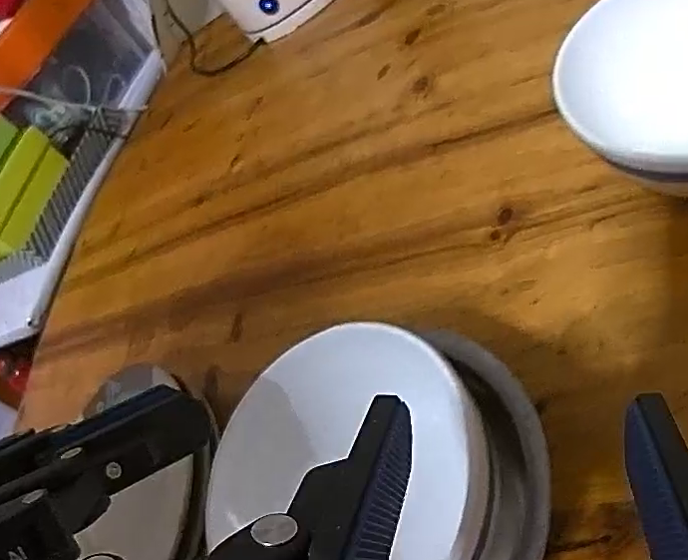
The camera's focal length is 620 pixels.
Order the spot at pixel 660,300 and the spot at pixel 337,24 by distance to the camera: which is closest? Answer in a sentence. Of the spot at pixel 660,300 and the spot at pixel 337,24, the camera is closer to the spot at pixel 660,300.
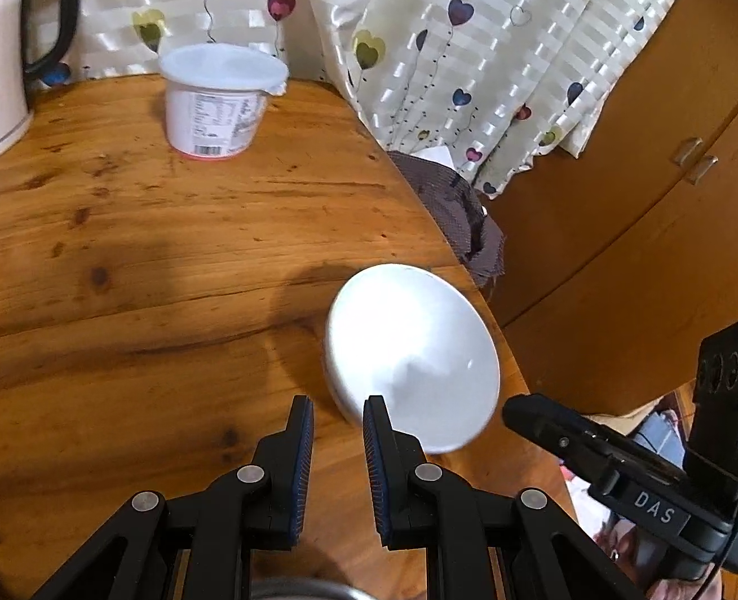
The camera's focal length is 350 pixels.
Order the spot at pixel 253,65 and the spot at pixel 188,367 by distance to the camera: which is closest? Answer in a sentence. Of the spot at pixel 253,65 and the spot at pixel 188,367, the camera is closer to the spot at pixel 188,367.
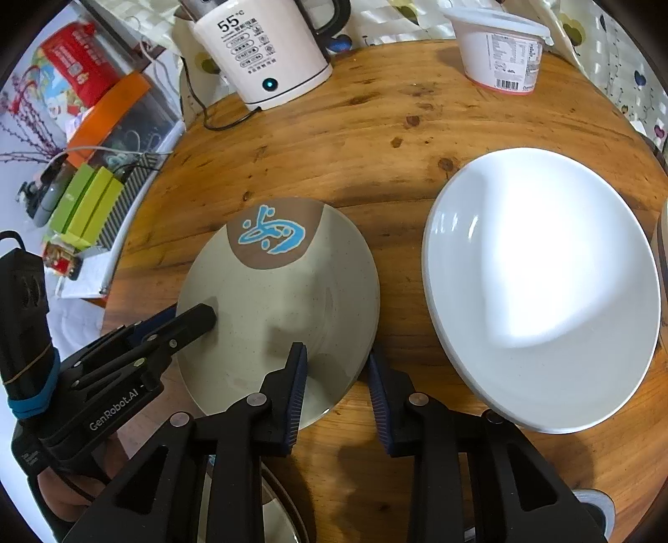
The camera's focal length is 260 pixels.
Order the spot at pixel 464,414 and the spot at pixel 395,372 by distance to the camera: which is closest? Answer in a sentence. Of the spot at pixel 464,414 and the spot at pixel 395,372, the camera is closer to the spot at pixel 464,414.
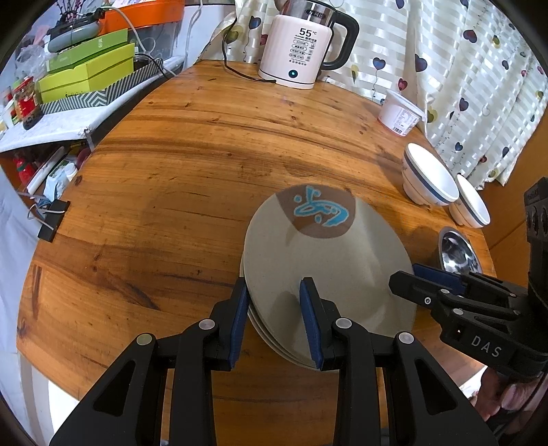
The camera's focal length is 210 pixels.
Order the spot at pixel 354,105 and the spot at pixel 334,125 by distance to the camera: which is closest? Answer in a sentence. Of the spot at pixel 354,105 and the spot at pixel 334,125, the camera is closer to the spot at pixel 334,125.
